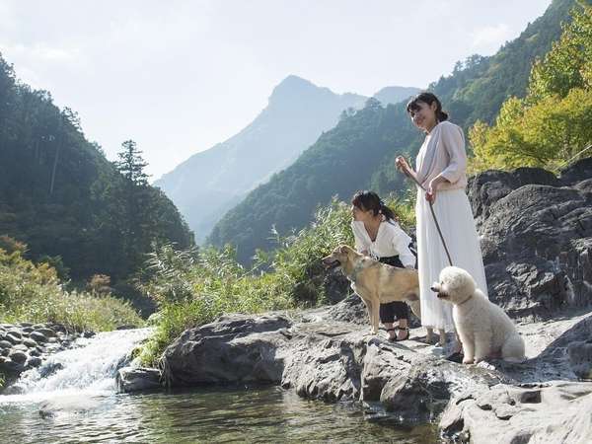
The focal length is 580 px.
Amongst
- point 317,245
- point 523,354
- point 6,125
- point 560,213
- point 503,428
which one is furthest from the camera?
point 6,125

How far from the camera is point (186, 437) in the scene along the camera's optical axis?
5.21 m

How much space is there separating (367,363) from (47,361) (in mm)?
9557

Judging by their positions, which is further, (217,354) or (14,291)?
(14,291)

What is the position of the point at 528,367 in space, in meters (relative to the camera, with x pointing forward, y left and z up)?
(4.85, -1.96, -1.23)

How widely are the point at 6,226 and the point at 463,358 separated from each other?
51.9m

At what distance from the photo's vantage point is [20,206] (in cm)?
5597

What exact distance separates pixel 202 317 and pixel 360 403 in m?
5.85

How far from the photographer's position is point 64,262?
50.7m

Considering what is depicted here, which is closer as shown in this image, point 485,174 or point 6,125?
point 485,174

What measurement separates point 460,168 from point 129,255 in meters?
49.9

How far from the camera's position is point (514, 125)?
65.6ft

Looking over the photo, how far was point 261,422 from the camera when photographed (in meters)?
5.53

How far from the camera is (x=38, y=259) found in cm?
4600

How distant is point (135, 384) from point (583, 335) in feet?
22.8

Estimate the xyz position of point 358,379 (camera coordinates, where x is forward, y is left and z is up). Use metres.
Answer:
(6.28, -0.68, -1.72)

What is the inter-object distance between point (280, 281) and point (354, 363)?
6.73 meters

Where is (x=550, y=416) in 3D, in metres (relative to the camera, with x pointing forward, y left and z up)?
(3.25, -1.43, -1.10)

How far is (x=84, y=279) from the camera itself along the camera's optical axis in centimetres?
4759

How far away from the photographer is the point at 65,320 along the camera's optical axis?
53.5 feet

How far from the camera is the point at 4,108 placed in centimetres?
6462

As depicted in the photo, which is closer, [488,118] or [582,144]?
[582,144]

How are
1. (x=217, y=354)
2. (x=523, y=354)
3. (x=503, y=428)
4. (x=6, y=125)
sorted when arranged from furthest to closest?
(x=6, y=125), (x=217, y=354), (x=523, y=354), (x=503, y=428)
